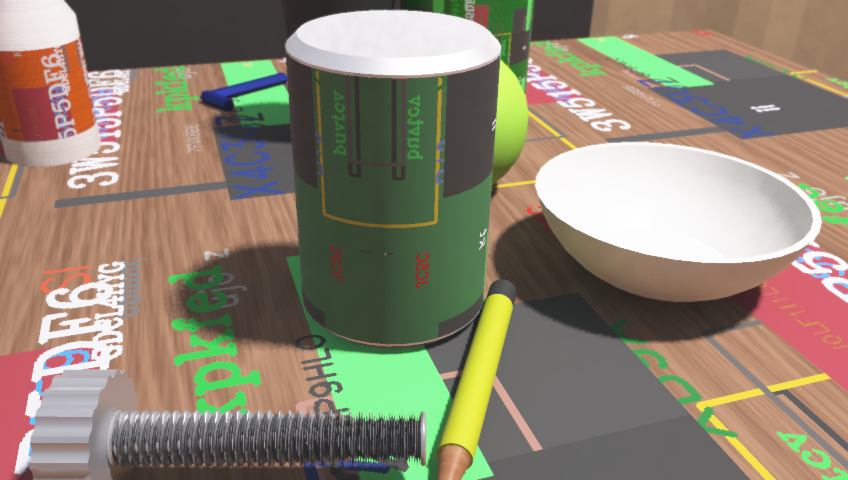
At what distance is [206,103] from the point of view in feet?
1.71

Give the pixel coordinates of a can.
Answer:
(393, 171)

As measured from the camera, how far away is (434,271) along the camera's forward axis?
0.27m

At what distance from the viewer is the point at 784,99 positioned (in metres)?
0.55

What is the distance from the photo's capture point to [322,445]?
0.21m

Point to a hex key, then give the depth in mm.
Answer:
(239, 90), 532 mm

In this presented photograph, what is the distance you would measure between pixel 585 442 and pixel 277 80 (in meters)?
0.39

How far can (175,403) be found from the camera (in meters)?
0.26

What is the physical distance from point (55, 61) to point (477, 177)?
26.7 cm

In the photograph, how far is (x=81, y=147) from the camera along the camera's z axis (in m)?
0.43

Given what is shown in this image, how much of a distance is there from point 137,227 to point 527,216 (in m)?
0.19

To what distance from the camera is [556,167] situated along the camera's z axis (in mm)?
350

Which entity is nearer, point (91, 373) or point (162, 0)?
point (91, 373)

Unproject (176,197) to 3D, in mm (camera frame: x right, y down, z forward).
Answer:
(-128, -22, 393)

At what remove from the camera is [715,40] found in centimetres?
70.1

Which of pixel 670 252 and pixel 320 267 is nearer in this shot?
pixel 320 267

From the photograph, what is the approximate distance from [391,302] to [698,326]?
125 mm

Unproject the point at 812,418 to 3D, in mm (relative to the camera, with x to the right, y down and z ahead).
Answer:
(131, 60, 256)

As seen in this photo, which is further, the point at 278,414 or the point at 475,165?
the point at 475,165
